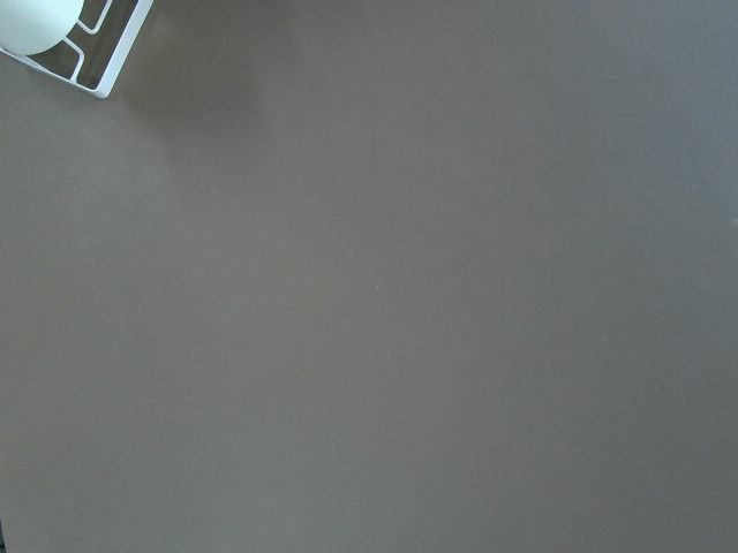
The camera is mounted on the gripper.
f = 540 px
Pixel 31,455 is at a depth of 421 mm.
Pixel 442,315 is at a depth of 390 mm.
The camera sees pixel 620,103 at a depth of 386 mm.
The estimated depth of pixel 130,372 from the camera is 415 mm.
Looking through the camera, pixel 528,259 is about 386 mm away.
